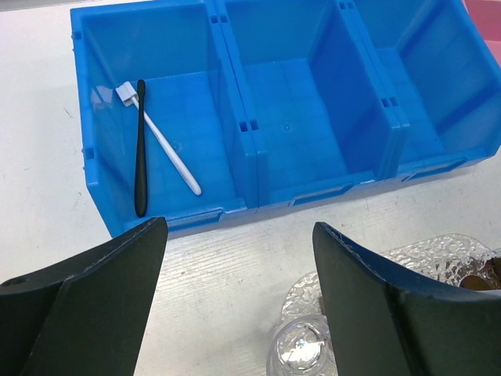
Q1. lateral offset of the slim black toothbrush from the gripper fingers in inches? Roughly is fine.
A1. 5 in left.

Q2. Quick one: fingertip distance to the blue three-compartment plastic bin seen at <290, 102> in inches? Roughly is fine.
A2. 13 in.

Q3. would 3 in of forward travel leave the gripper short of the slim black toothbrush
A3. Yes.

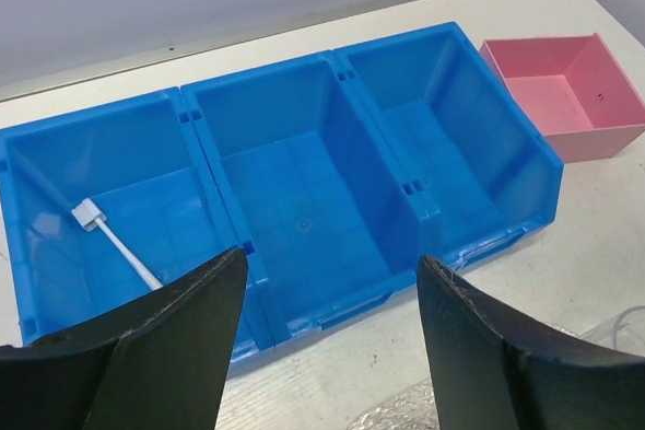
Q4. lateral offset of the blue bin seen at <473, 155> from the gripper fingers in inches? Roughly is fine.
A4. 6 in right.

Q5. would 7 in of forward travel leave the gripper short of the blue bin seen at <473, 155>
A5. Yes.

